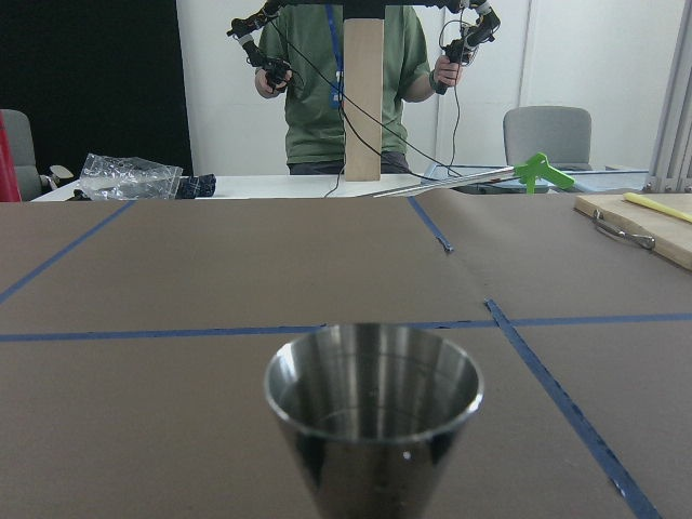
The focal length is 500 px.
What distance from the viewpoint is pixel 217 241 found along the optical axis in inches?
22.05

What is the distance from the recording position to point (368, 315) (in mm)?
393

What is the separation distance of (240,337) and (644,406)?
25.9 cm

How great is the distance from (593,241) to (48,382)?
0.525 meters

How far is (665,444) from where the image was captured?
0.256 meters

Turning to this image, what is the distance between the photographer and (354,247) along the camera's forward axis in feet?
1.779

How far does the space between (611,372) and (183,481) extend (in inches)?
10.24

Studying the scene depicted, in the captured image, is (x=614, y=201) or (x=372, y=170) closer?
(x=614, y=201)

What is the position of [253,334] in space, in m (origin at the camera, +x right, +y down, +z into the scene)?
(-0.068, 0.053, 0.365)

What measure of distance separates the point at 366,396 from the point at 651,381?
258mm

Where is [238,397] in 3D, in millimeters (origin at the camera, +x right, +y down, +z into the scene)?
(-64, 80, 297)

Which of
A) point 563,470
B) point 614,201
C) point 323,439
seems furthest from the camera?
point 614,201

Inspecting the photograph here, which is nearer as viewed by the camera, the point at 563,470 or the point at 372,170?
the point at 563,470

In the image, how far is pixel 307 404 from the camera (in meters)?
0.125

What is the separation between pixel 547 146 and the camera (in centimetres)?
222.2

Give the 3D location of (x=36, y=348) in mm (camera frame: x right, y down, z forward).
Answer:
(-216, 60, 349)

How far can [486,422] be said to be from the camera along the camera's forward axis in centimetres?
27.5

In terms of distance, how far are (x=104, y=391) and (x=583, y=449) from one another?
0.270 meters

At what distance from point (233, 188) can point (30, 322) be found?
2.951ft

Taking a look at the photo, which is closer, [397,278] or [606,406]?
[606,406]

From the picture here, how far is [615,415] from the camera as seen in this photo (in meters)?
0.279

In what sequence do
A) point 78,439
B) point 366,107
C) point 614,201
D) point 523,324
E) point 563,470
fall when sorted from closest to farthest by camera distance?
point 563,470
point 78,439
point 523,324
point 614,201
point 366,107

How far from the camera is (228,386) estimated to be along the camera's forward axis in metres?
0.306
